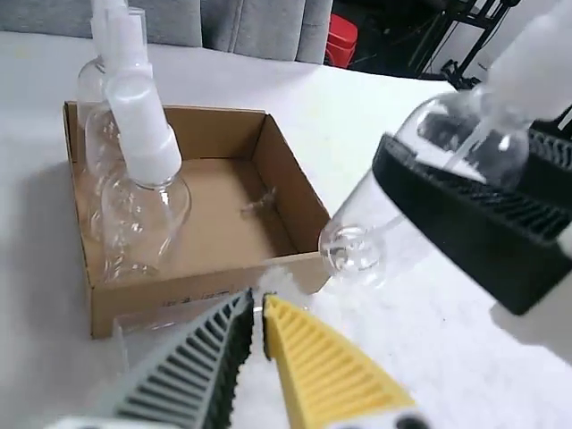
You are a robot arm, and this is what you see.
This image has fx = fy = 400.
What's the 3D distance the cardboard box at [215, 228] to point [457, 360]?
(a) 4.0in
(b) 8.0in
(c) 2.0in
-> (b)
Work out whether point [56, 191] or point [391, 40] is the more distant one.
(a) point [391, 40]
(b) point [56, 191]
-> (a)
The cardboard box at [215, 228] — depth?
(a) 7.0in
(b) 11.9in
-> (b)
